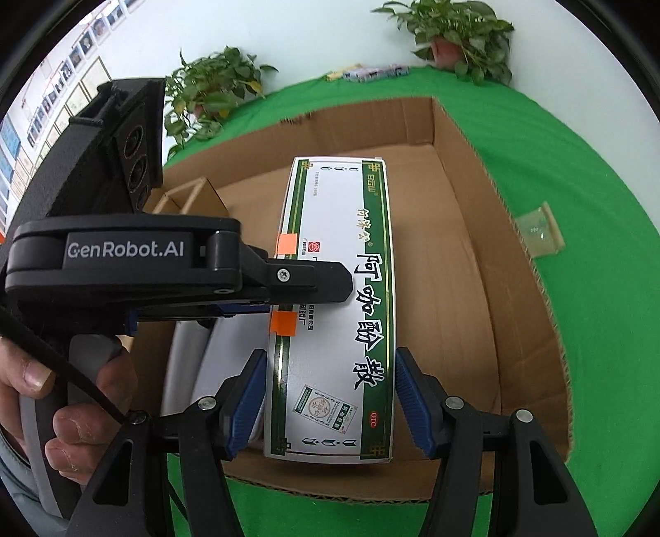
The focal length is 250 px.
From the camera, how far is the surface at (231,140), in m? 0.290
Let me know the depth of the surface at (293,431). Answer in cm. 10.4
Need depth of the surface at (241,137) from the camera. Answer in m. 0.287
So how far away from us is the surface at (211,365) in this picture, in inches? 6.5
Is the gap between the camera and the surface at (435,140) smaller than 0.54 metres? yes
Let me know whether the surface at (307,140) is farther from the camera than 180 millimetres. yes
